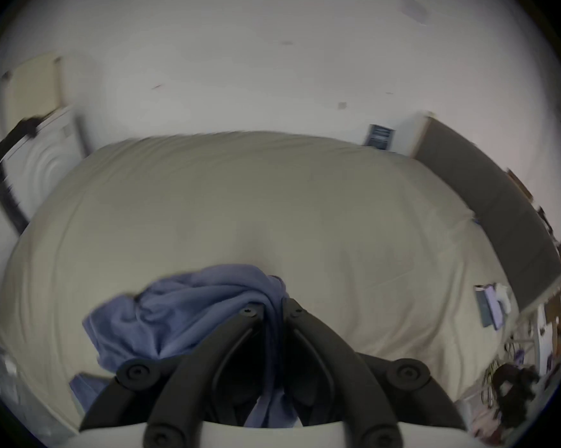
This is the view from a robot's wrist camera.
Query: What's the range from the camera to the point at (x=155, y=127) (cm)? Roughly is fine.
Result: about 66 centimeters
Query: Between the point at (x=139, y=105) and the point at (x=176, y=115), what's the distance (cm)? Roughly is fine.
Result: about 22 centimeters
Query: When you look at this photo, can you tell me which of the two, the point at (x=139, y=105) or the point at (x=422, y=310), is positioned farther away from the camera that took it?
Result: the point at (x=139, y=105)
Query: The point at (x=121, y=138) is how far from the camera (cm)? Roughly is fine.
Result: about 65 centimeters
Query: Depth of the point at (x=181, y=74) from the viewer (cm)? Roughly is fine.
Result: about 52 centimeters
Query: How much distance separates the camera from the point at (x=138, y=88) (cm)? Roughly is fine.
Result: about 50 centimeters
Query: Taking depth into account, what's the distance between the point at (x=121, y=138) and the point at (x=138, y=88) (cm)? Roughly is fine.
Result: about 30 centimeters
